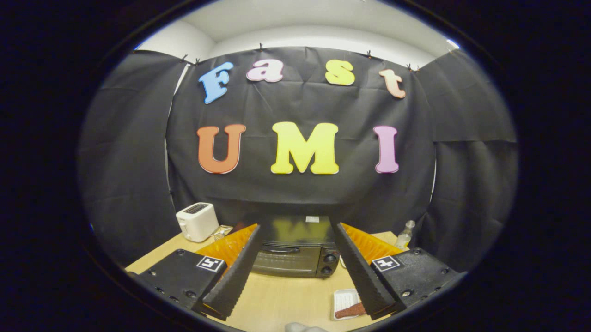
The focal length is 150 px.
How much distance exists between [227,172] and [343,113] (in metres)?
0.79

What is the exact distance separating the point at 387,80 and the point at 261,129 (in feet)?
3.24

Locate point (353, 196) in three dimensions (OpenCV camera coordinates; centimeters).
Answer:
(32.4, 19.3, 77.6)

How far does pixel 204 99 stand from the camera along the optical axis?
0.80 m

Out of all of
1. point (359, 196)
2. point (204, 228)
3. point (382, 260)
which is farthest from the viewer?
point (359, 196)

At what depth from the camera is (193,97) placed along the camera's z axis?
77.9 cm

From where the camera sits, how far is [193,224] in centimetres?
49.9

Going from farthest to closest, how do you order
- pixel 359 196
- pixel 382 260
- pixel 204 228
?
pixel 359 196 → pixel 204 228 → pixel 382 260

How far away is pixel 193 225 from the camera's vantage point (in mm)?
499

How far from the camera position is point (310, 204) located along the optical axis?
2.571 feet

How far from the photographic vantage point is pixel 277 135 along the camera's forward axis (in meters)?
0.83

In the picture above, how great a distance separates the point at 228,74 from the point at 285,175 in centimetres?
94.5

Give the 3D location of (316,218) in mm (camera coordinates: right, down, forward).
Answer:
(83, 243, 561)

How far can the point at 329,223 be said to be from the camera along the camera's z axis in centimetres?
50.9

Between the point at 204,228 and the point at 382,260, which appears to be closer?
the point at 382,260

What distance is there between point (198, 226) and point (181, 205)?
433mm

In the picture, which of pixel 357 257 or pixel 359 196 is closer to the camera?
pixel 357 257

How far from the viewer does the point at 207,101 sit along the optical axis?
0.80 metres

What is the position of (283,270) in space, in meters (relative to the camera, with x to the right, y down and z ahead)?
(-0.042, 0.396, 0.372)

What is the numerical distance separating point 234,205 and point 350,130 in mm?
840

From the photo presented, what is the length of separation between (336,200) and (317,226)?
0.33 metres

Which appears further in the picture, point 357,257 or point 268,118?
point 268,118

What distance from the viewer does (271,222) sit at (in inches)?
20.44
